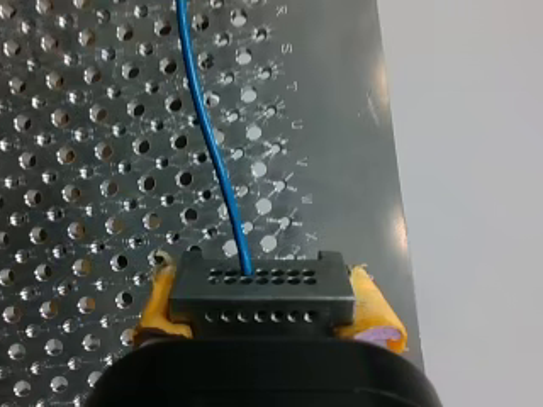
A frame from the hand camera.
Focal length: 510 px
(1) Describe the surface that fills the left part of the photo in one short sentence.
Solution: It is a grey metal panel covered with rows of round holes.
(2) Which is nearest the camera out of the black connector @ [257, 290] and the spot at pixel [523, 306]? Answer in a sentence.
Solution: Comparing how far the black connector @ [257, 290] and the spot at pixel [523, 306] are from the camera, the nearer is the black connector @ [257, 290].
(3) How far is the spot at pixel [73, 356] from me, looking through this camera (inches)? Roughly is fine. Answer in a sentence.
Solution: In camera coordinates, the spot at pixel [73, 356] has a depth of 11 inches.
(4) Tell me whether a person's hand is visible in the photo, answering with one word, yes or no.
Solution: No
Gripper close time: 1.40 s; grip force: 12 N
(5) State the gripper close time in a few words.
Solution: 1.40 s
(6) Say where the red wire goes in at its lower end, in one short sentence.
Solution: The wire is blue, not red, and its lower end goes into the dark block with rows of holes.
